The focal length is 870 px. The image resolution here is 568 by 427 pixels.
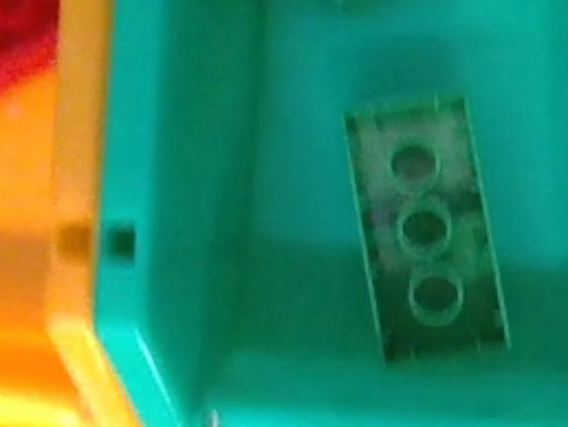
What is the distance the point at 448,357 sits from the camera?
0.20 metres

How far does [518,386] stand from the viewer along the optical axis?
0.627ft

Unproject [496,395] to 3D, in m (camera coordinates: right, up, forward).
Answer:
(0.047, -0.041, 0.189)

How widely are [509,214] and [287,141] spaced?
2.46 inches

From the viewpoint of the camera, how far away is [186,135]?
17.9 cm

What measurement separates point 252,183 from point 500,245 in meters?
0.07

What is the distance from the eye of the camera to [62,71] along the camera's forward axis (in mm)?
167

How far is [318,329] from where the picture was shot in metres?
0.23

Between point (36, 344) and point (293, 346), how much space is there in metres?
0.07

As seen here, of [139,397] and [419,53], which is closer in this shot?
[139,397]

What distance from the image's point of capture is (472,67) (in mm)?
225

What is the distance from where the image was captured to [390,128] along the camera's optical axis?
0.690 ft

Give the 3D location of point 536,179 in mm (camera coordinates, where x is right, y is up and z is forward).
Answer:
(66, 9, 221)

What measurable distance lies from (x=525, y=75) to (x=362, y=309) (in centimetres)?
7.5

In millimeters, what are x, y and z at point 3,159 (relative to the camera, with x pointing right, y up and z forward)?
(-78, 15, 251)

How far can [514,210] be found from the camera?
0.22 metres

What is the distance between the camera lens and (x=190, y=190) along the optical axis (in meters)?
0.18

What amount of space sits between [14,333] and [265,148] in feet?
0.28

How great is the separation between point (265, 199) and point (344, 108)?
1.27 inches
